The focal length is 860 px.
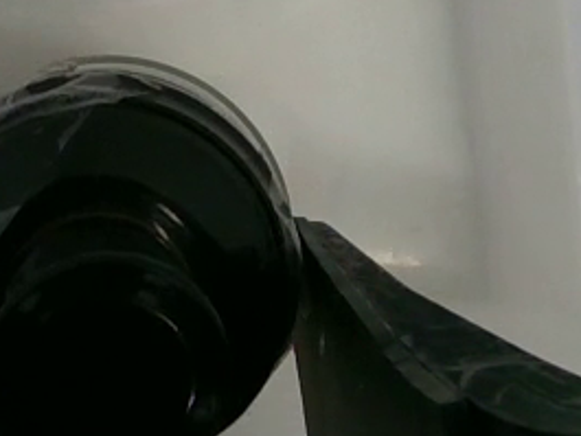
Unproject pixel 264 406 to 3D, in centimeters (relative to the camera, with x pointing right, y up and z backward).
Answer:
(-0.8, -5.2, -24.9)

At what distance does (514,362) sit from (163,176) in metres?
0.048

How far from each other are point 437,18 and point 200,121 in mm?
147

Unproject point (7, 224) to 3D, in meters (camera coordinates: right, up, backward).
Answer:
(-0.037, -0.001, -0.110)

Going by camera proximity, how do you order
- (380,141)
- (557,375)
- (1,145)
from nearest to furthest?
1. (557,375)
2. (1,145)
3. (380,141)

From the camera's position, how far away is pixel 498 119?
0.256 metres

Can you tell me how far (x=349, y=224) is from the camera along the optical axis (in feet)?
0.819

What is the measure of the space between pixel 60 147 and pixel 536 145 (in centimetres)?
17.8

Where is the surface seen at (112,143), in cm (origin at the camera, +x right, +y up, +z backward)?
(-2.4, 1.0, -11.3)

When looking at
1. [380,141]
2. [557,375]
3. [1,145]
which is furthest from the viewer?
[380,141]

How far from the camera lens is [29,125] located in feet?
0.369

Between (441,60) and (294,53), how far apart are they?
42 millimetres

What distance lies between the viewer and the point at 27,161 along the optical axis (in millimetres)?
111

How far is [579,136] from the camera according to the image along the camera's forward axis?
0.263m

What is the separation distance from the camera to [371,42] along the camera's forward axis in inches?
9.69

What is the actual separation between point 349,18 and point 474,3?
1.42 inches

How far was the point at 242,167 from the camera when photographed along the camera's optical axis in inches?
4.73

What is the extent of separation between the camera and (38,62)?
0.226 meters

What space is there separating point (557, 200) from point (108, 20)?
0.137 meters

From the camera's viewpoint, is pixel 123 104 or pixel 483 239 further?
pixel 483 239

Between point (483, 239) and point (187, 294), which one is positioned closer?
point (187, 294)

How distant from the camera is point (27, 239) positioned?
0.107 meters

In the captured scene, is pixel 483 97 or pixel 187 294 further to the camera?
pixel 483 97
